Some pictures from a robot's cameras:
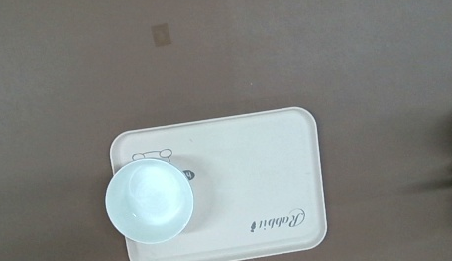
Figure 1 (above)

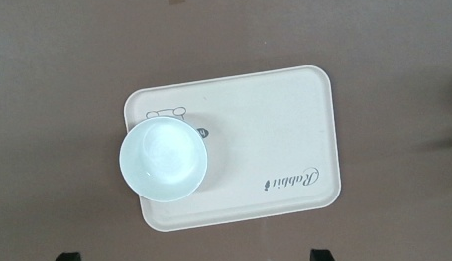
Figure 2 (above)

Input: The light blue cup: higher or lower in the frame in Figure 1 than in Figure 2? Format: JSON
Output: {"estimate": "lower"}
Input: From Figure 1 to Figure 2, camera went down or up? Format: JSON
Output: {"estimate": "down"}
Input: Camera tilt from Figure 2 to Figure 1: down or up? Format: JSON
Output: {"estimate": "up"}
